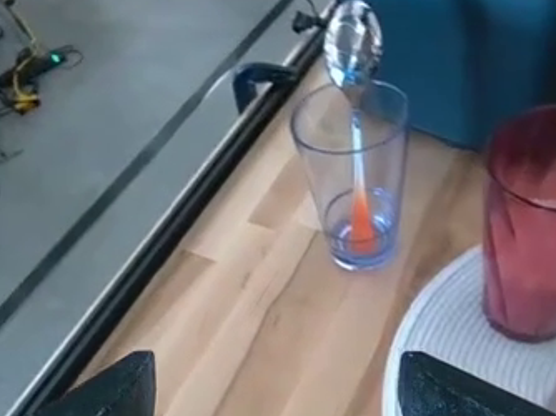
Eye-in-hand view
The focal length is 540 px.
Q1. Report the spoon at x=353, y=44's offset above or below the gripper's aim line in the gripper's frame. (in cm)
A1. up 8.4

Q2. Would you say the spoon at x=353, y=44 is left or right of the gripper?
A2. right

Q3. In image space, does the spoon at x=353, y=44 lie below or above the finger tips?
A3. above

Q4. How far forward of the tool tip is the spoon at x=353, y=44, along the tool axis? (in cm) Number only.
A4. 34.7

